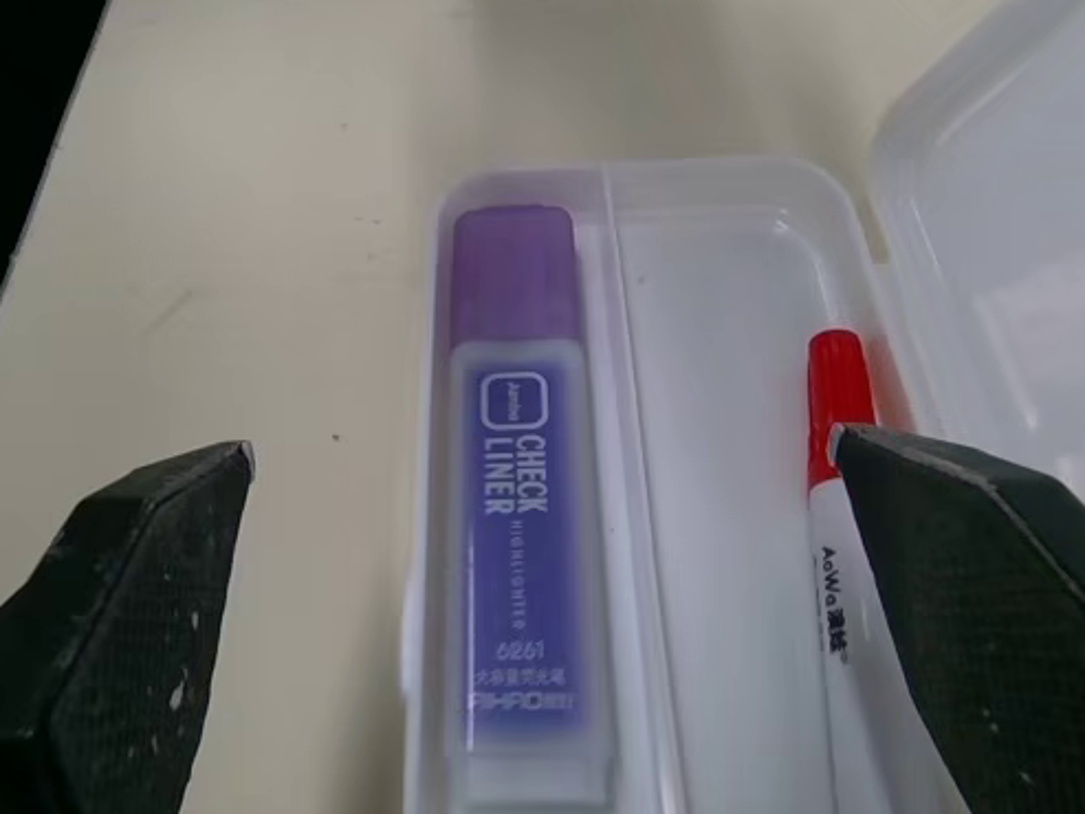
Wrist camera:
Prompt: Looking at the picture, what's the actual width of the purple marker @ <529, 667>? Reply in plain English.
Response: The width across the purple marker @ <529, 667> works out to 0.9 inches.

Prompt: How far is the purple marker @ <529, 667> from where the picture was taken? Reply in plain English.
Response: The camera is separated from the purple marker @ <529, 667> by 5.0 inches.

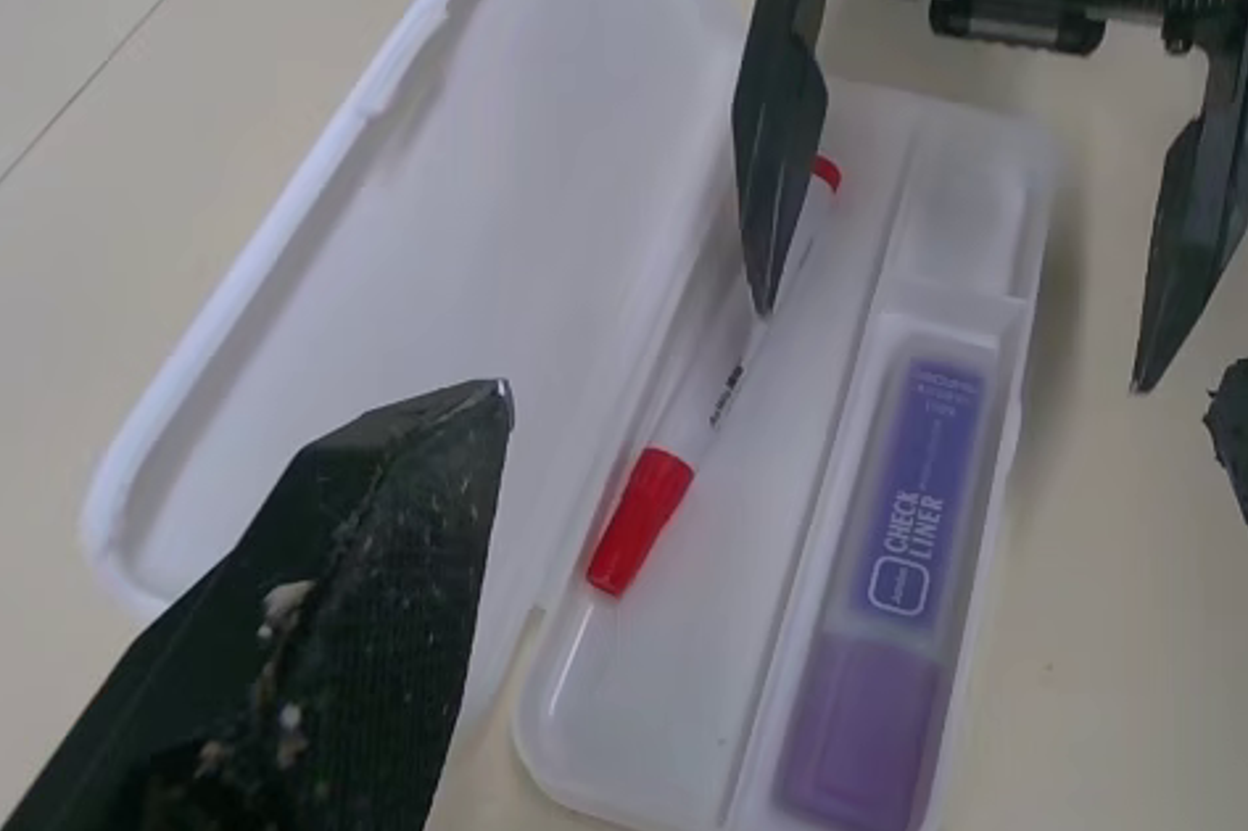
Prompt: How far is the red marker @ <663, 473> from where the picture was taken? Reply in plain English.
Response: The camera is separated from the red marker @ <663, 473> by 9.1 inches.

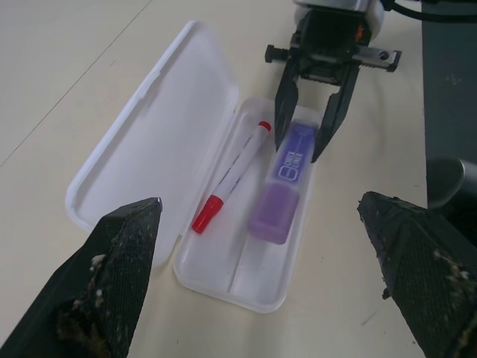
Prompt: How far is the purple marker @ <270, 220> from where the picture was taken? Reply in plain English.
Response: The camera is separated from the purple marker @ <270, 220> by 8.5 inches.

